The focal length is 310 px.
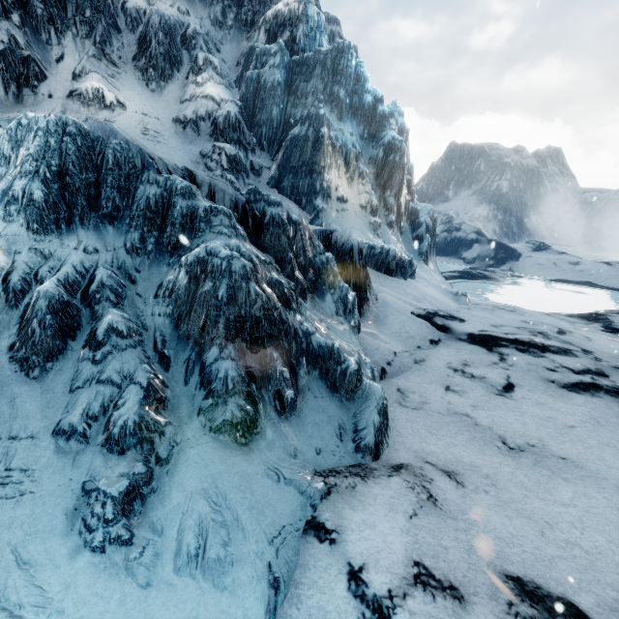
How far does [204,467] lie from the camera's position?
3791 mm

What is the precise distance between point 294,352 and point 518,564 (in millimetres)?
4045

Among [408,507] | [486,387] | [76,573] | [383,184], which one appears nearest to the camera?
[76,573]

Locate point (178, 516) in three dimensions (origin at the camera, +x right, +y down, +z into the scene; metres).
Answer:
(-1.41, 2.23, 3.33)

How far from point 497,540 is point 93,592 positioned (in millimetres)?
4453

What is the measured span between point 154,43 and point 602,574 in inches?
1050

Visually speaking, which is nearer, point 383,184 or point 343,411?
point 343,411

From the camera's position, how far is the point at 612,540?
4184mm

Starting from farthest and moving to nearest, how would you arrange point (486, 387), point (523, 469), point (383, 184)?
point (383, 184) → point (486, 387) → point (523, 469)

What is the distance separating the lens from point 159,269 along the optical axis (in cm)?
539

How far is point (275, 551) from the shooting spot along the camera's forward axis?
341cm

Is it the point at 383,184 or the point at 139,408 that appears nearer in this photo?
the point at 139,408

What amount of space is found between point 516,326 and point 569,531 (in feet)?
34.4

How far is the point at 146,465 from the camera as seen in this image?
11.5 feet

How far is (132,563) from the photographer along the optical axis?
2893 millimetres

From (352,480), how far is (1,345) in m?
4.88

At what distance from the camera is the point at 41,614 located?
2.42m

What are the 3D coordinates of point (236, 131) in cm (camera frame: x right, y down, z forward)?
(-392, -957, 1659)

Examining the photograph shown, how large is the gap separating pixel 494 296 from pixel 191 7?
3161 centimetres

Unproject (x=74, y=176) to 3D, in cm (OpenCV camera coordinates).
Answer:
(-401, -227, 529)

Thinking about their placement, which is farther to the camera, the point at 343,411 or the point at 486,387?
the point at 486,387

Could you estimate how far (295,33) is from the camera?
20781 mm

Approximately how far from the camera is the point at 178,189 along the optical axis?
585 cm
